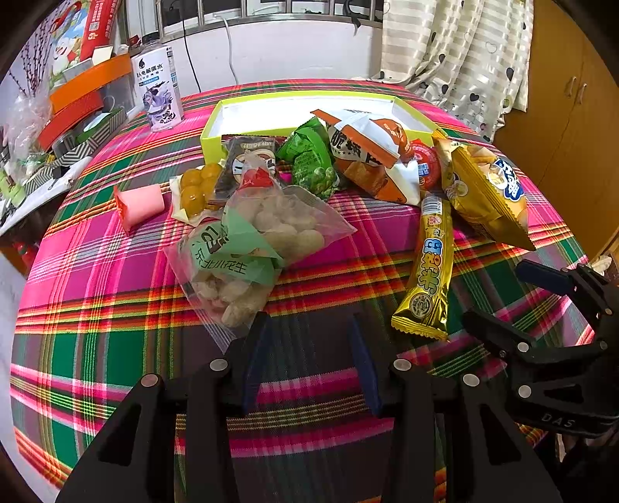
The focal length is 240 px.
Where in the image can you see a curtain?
[457, 53]

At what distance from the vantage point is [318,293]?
0.140 metres

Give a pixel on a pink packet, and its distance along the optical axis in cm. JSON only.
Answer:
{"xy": [141, 204], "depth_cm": 15.6}

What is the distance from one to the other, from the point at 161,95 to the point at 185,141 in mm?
114

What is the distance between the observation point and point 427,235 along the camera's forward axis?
0.143 meters

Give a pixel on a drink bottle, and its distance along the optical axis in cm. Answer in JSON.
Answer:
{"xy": [158, 89], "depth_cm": 24.3}

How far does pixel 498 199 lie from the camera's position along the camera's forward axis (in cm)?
12.1

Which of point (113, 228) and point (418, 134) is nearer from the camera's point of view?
point (113, 228)

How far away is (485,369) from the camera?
0.106 meters

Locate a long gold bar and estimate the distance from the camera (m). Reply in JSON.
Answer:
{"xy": [430, 266], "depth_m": 0.126}

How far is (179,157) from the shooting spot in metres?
0.240

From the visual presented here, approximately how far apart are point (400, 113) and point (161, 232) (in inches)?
14.56

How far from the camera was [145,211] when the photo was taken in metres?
0.161

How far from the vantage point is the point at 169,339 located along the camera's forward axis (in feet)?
0.390

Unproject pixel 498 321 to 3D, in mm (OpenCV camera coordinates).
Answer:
(108, 35, 99)

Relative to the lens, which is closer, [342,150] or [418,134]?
[342,150]

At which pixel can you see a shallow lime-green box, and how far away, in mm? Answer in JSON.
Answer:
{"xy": [247, 104], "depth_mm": 292}

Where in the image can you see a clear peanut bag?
(252,247)

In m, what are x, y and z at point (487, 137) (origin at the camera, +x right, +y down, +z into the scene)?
(0.800, -0.546, 0.728)

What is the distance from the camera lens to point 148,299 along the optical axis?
133mm

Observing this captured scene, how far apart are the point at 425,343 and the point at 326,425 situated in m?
0.072

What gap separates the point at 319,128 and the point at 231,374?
18.8 centimetres

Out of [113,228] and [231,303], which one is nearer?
[231,303]
